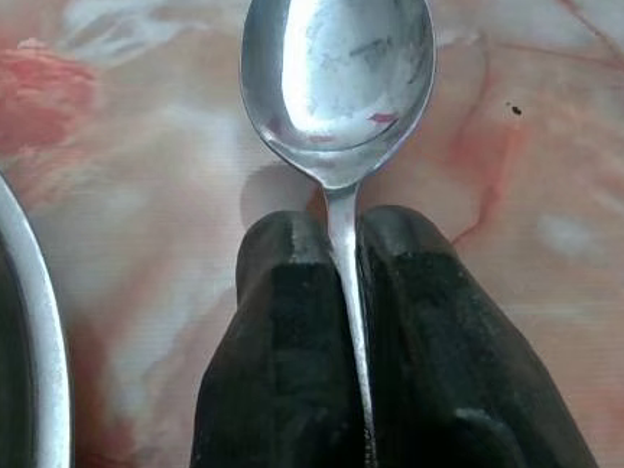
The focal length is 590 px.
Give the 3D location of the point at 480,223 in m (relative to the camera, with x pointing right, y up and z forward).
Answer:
(0.041, 0.003, 0.145)

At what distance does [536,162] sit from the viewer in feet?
0.519

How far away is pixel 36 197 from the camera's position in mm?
136

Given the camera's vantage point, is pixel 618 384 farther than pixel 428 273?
Yes

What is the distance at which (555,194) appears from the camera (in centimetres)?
15.3

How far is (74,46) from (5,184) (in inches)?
3.28

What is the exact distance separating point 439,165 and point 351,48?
4.2 cm

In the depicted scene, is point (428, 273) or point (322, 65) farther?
point (322, 65)

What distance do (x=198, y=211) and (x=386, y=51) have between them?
57mm

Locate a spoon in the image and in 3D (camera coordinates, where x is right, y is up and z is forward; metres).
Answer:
[340, 44], at (0.006, 0.042, 0.129)

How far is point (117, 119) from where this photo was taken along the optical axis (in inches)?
6.05

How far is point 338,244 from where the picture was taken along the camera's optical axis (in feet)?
0.380

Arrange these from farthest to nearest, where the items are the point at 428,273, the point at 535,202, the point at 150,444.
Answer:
the point at 535,202
the point at 150,444
the point at 428,273

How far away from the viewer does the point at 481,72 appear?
0.580 feet

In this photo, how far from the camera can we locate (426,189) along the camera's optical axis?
0.148 meters

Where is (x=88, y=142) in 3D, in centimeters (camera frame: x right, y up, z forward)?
(-6.0, 2.4, 14.8)

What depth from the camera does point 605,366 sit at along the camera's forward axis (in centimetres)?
12.9
